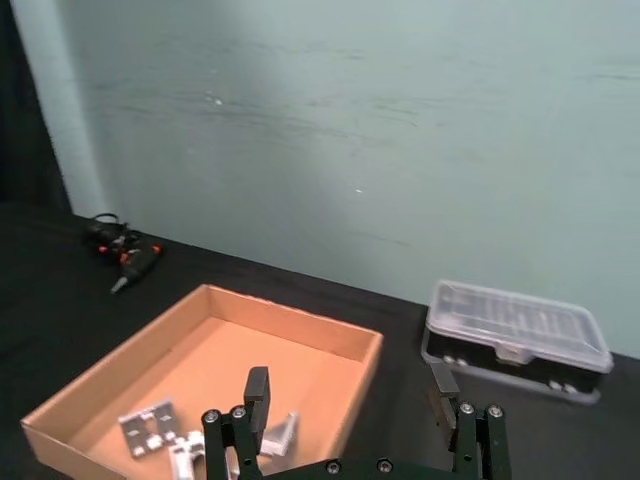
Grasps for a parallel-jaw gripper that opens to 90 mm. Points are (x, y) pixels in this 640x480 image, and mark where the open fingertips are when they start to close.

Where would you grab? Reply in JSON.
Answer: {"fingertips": [[250, 454], [325, 465]]}

